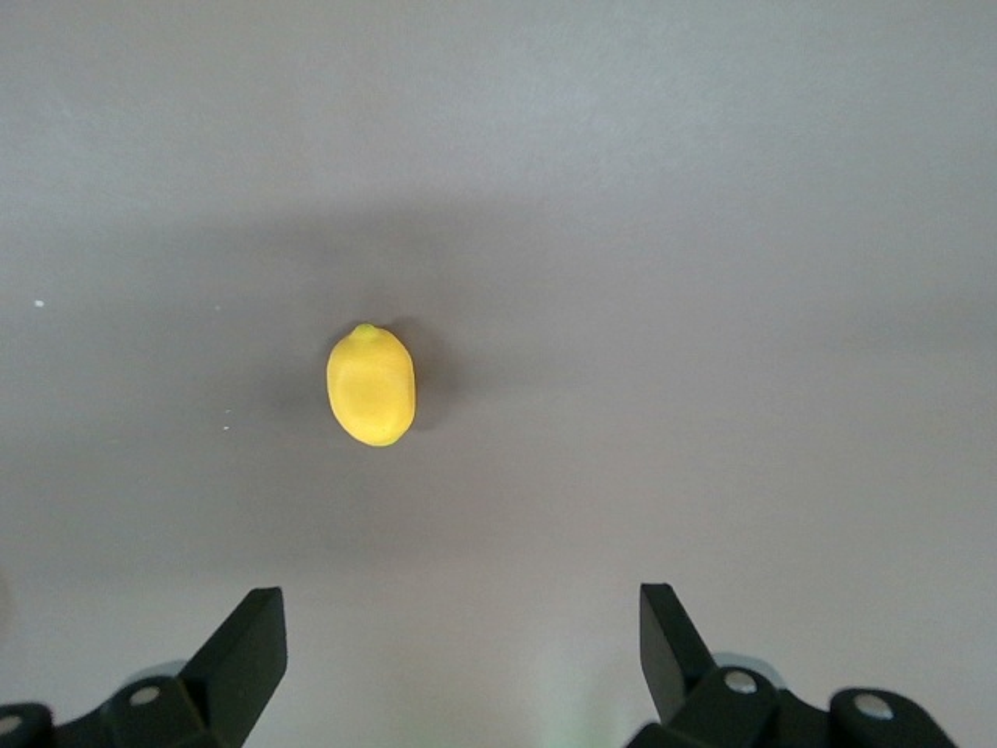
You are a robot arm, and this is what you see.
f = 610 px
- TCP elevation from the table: 306 mm.
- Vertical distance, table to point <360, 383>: 53 mm.
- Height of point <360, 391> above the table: 53 mm.
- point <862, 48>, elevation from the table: 0 mm.
